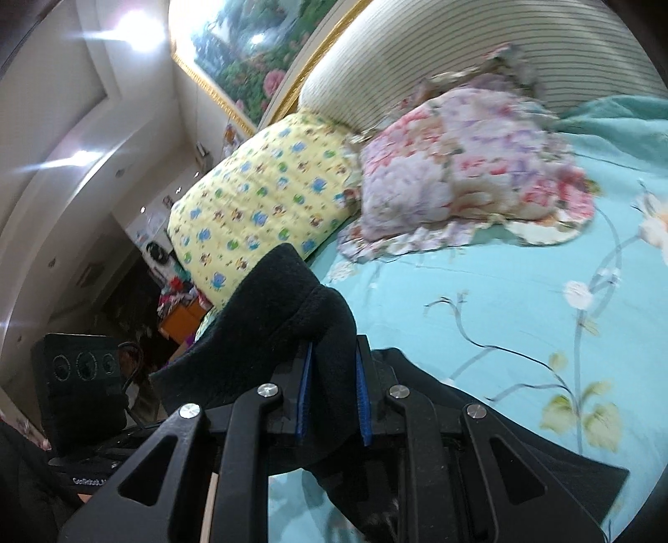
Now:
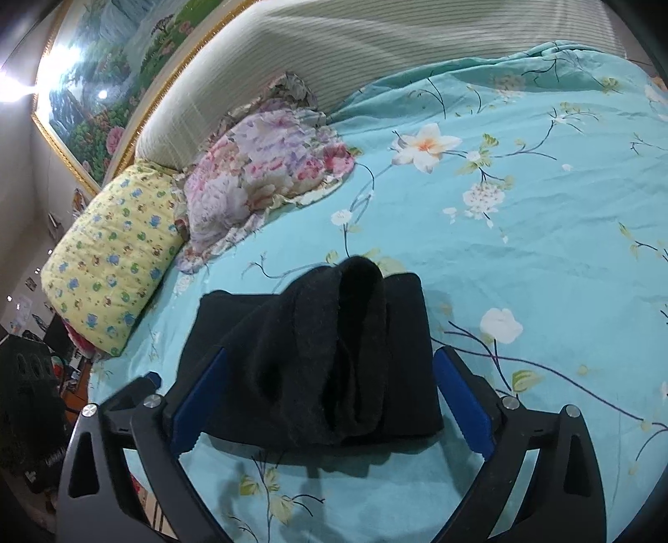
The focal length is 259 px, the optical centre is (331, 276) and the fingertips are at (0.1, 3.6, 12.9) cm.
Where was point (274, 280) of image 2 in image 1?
[473, 347]
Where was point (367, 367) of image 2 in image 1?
out of view
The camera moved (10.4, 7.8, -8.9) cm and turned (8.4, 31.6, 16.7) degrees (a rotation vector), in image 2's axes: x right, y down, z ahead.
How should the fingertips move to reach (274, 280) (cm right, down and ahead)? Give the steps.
Match in image 1: (473, 347)
Lens distortion: significant, but it mostly cancels in the depth
Without the rotation = (473, 347) rotated by (-8.4, -31.6, -16.7) degrees = (339, 356)
Parallax in y = 356 − 280 = 76 px
Pixels from centre = 356 − 276 = 80 px
Depth = (focal length × move down − pixels from centre × move ahead) / parallax = (259 × 7.8 − 80 × (-8.9)) / 76 = (2020.2 − (-712)) / 76 = 2732.2 / 76 = 35.9 cm
Right of the camera = (x − centre x) × depth / focal length = (274 − 331) × 35.9 / 259 = -7.9 cm
Down from the camera = (y − centre y) × depth / focal length = (280 − 276) × 35.9 / 259 = 0.6 cm
Offset = (right, down, depth) − fingertips = (-7.9, 0.6, 35.9) − (0.1, 3.6, 12.9) = (-8.0, -3.0, 23.0) cm
If I closed now, would that point be between the fingertips? no
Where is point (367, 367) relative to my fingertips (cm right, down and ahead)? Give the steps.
Match in image 1: out of view, so can't triangulate
Depth ≈ 14.5 cm
Right of the camera ≈ 2.2 cm
Down from the camera ≈ 5.4 cm
Offset = (right, down, depth) − fingertips = (2.2, 5.4, 14.5) − (0.1, 3.6, 12.9) = (2.1, 1.8, 1.6) cm
If I closed now, would that point be between the fingertips? no
